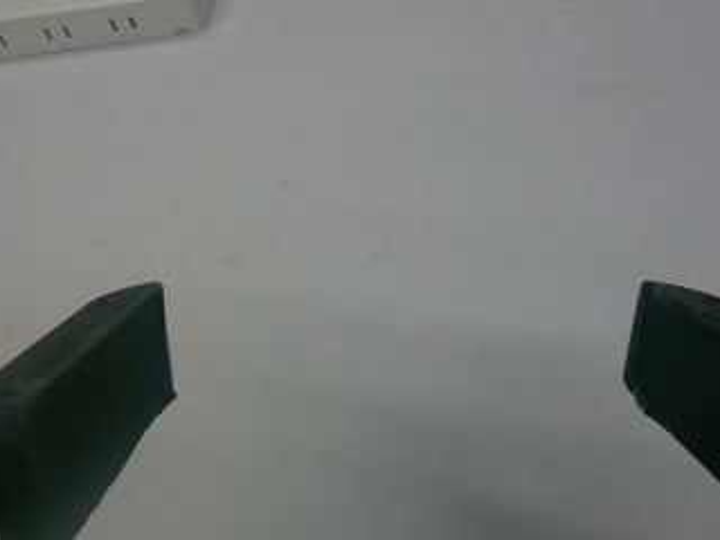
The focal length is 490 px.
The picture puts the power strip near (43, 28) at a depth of 299mm.
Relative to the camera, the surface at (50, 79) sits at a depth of 301mm.
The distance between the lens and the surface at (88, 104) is 275mm.
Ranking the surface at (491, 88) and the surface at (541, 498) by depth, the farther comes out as the surface at (491, 88).
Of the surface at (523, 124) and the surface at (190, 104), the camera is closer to the surface at (523, 124).
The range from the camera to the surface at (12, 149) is 257mm.
